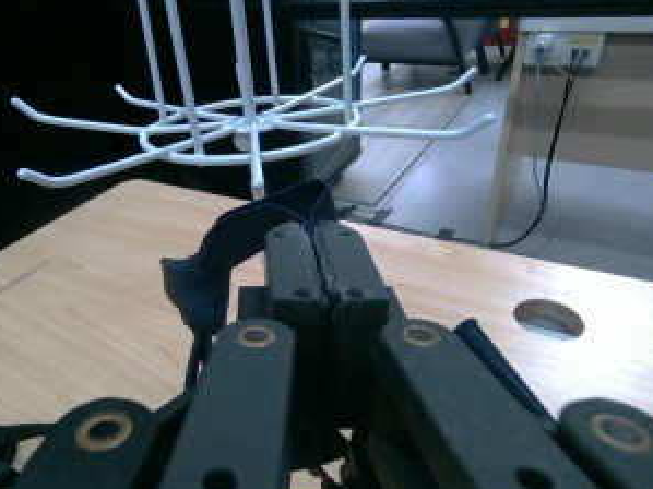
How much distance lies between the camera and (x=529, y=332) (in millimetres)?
390

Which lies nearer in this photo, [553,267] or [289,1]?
[553,267]

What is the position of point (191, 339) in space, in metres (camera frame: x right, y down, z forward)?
(-0.112, 0.079, 0.384)

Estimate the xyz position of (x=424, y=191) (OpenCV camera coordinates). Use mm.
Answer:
(392, -218, 1986)

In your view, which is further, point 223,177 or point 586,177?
point 586,177

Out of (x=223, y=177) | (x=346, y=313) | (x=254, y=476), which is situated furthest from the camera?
(x=223, y=177)

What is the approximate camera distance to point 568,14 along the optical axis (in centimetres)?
95.0

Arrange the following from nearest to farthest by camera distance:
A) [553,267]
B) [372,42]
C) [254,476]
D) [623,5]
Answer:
[254,476], [553,267], [623,5], [372,42]

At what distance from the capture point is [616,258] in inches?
62.32

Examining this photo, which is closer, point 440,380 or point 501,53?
point 440,380

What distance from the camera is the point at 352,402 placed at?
8.4 centimetres

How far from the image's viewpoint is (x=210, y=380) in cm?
6.1

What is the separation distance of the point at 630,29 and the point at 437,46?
1.864m

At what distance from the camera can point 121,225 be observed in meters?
0.544

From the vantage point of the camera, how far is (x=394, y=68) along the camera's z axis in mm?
3729

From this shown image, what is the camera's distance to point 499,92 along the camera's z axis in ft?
10.044

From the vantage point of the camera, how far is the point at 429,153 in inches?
91.07

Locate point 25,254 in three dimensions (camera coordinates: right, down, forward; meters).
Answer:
(-0.339, 0.011, 0.498)

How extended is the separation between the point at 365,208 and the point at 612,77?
888mm

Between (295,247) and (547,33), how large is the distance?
4.566ft

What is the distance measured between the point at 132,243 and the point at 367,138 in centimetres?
212.0

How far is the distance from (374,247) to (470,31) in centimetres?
301.5

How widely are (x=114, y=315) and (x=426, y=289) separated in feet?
0.920
